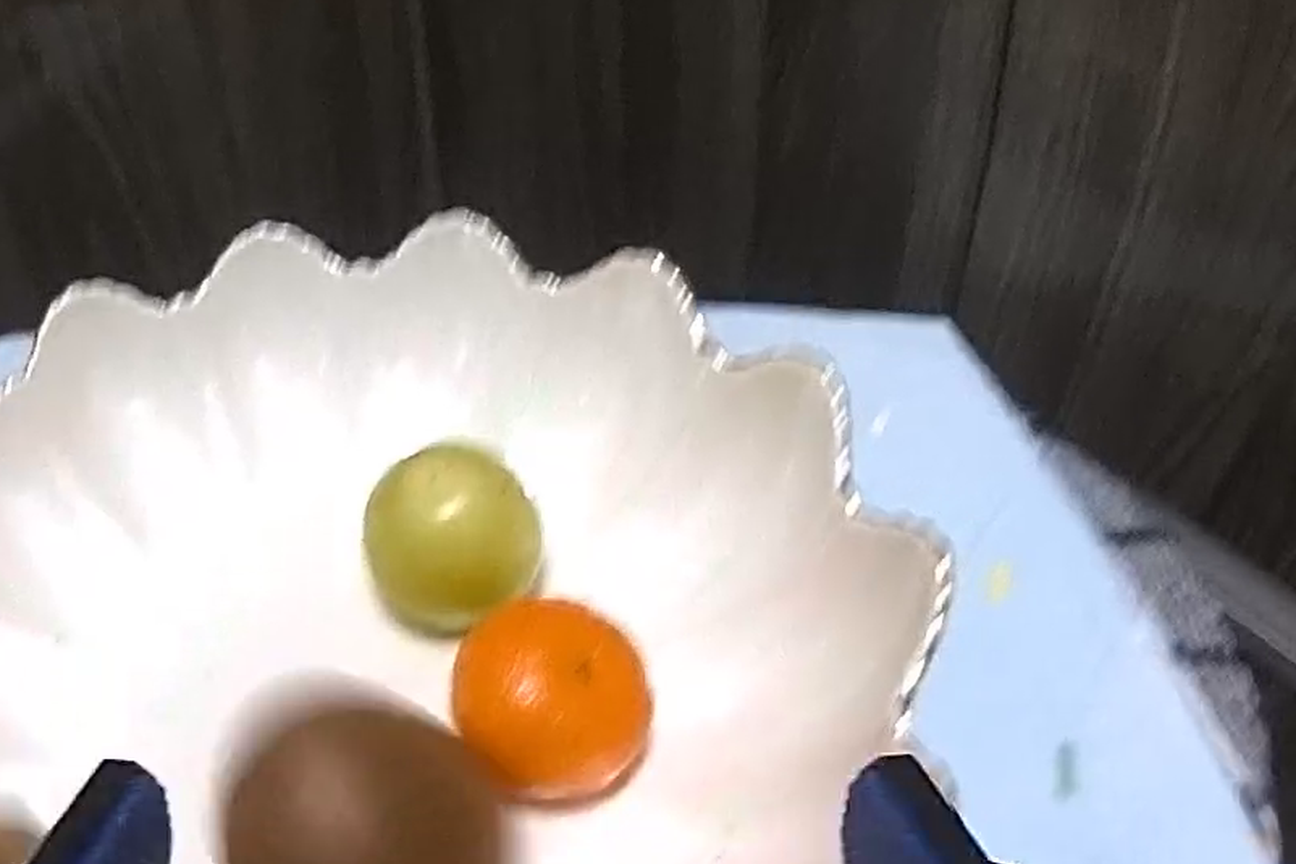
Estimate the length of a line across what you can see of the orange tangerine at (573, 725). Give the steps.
True span ≈ 5.0 cm
Endpoints: (491, 612), (619, 788)
Apparent span = √((619 - 491)² + (788 - 612)²) = 218 px
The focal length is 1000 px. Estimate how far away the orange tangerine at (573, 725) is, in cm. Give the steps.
Depth = focal length × true span / apparent span = 1000 × 5.0 / 218 = 22.9 cm
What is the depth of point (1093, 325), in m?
0.343
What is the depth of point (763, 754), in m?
0.221
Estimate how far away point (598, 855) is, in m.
0.222
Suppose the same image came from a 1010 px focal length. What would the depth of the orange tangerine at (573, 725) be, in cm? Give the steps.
Depth = focal length × true span / apparent span = 1010 × 5.0 / 218 = 23.2 cm
